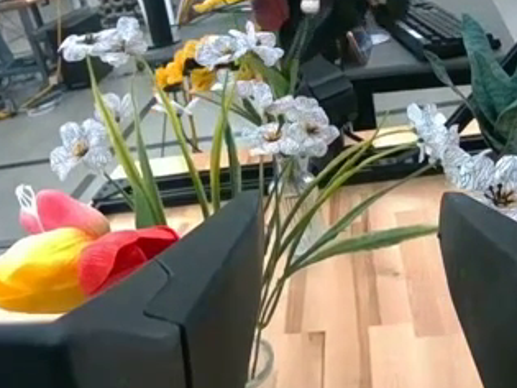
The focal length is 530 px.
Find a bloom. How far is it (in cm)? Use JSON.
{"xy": [87, 142], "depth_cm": 31.2}
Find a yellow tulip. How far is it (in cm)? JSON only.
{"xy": [32, 275], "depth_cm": 19.1}
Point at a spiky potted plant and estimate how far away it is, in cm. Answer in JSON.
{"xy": [509, 101], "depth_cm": 58.6}
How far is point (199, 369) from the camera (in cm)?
6.4
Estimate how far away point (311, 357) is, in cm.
51.6
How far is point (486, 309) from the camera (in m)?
0.084
